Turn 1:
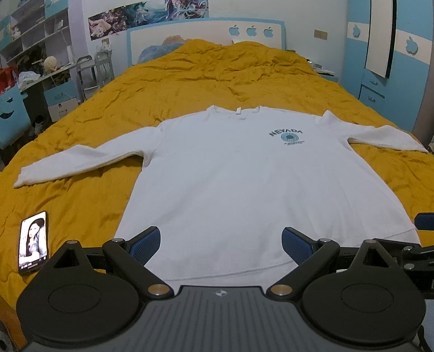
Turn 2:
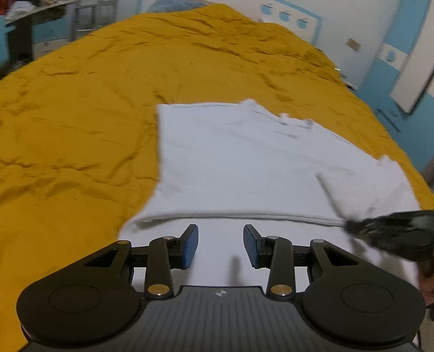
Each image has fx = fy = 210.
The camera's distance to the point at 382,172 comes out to 40.3 centimetres.
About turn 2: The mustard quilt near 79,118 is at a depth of 28.1 centimetres.
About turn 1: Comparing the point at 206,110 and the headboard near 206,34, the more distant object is the headboard near 206,34.
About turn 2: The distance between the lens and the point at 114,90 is 36.6 centimetres.
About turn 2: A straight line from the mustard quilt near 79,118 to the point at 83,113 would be 1.7 centimetres long.
